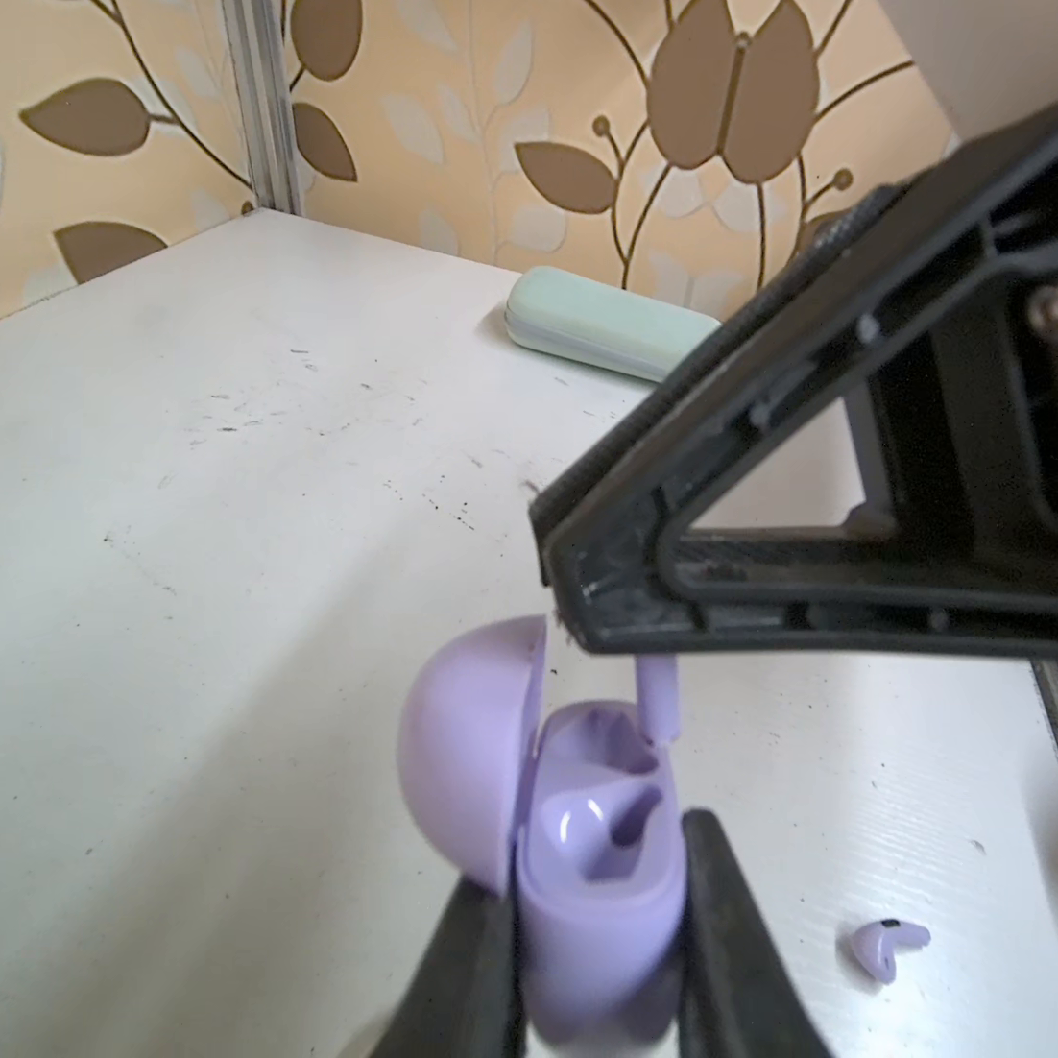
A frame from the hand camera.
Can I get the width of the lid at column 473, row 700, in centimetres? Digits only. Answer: 1.8
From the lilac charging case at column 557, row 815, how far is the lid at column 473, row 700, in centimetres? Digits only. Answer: 1.7
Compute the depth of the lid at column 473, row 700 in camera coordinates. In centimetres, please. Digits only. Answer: 8.6
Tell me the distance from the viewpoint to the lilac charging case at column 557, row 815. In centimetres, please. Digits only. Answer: 7.9
